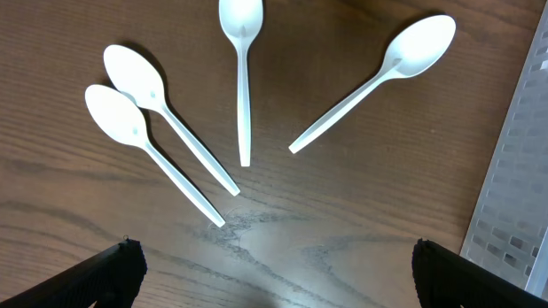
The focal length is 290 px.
The camera is separated from the surface at (330, 86) by 25 centimeters.
The surface at (414, 21) lies at roughly 24 centimeters from the camera.
The estimated depth of the surface at (508, 42) from the camera is 24 centimeters.
Seen from the camera, the surface at (73, 14) lies at a depth of 26 centimeters.
The depth of the surface at (206, 57) is 26 centimeters.
